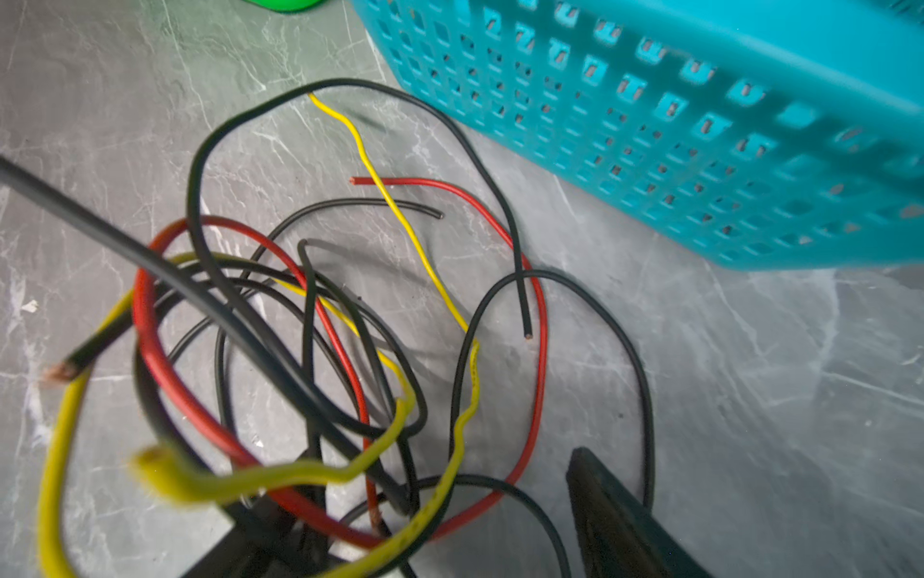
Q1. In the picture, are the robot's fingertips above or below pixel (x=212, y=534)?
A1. Above.

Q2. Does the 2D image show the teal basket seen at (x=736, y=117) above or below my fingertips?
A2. Above.

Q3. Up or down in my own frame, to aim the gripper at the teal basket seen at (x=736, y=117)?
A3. Up.

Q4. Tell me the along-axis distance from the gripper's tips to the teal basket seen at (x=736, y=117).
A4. Around 2.2 centimetres.

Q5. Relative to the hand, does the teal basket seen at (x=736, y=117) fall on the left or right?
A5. Right.

